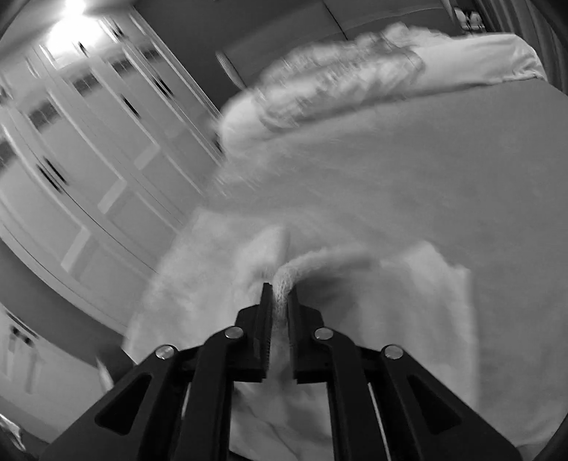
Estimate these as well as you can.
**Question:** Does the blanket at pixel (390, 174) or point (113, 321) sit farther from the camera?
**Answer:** point (113, 321)

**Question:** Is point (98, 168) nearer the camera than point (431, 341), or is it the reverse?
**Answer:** point (431, 341)

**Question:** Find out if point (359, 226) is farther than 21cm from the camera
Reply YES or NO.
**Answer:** YES

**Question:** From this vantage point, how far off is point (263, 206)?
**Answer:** 63.6cm

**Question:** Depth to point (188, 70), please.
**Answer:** 168.5cm

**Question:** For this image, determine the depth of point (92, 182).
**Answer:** 94.7cm

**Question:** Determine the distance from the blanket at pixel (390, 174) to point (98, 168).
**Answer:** 146.7cm

